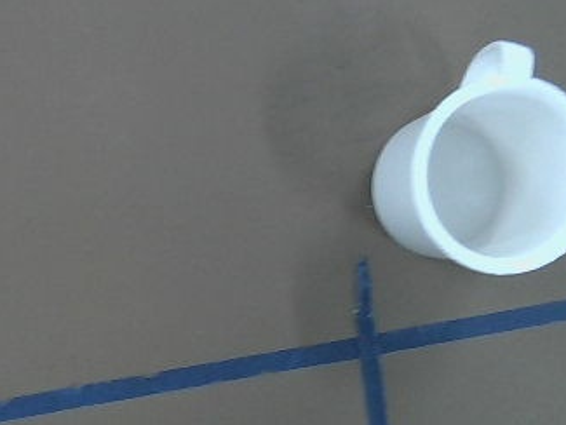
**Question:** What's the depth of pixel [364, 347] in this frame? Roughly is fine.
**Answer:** approximately 377 mm

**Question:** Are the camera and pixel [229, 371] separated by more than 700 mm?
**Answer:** no

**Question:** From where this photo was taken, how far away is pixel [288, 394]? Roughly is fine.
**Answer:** approximately 370 mm

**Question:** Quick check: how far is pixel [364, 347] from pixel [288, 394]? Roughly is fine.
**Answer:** approximately 42 mm

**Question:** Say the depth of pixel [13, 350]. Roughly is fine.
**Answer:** approximately 347 mm

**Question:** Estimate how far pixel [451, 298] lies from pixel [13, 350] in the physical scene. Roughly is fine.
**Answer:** approximately 203 mm

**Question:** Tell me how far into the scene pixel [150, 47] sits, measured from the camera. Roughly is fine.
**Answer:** approximately 366 mm

